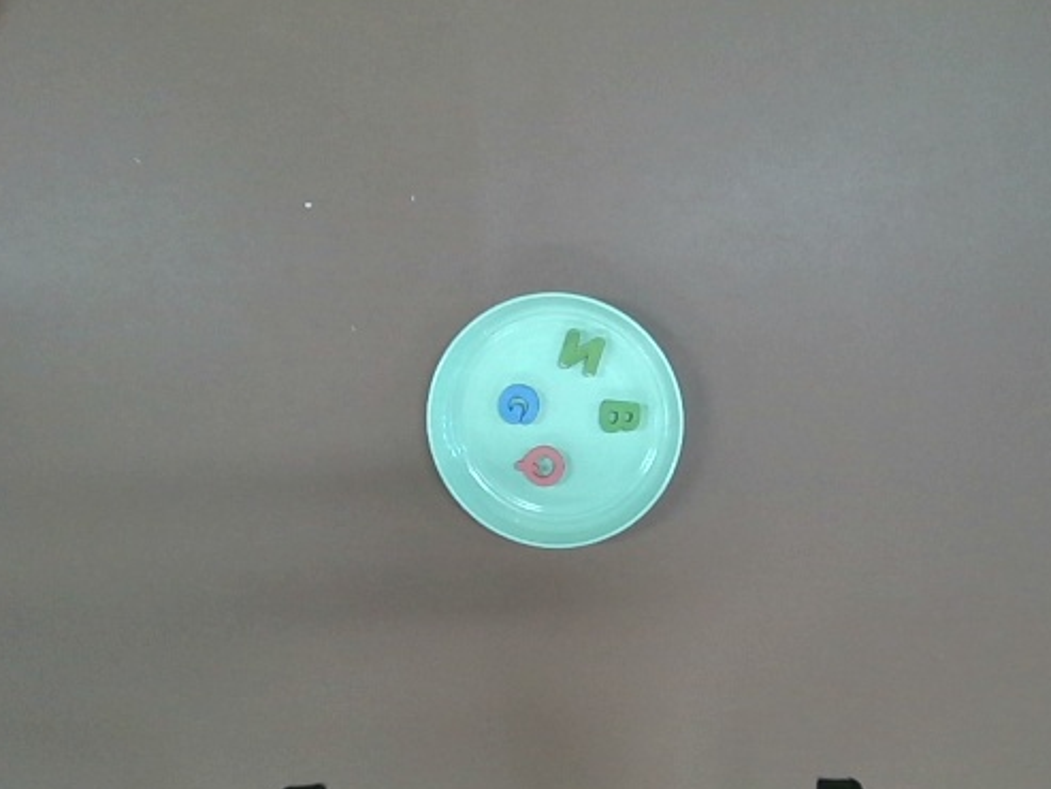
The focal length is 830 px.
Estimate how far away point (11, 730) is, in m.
0.738
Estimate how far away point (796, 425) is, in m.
0.657
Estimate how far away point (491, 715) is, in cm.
71.9
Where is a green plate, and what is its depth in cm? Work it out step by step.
Location: (553, 395)
Edges: (465, 329), (646, 510)
Apparent size = sqrt((646 - 465)^2 + (510 - 329)^2) = 256 px
Actual size ≈ 19.7 cm
Depth = focal length * actual size / apparent size = 830 * 19.7 / 256 = 63.9 cm
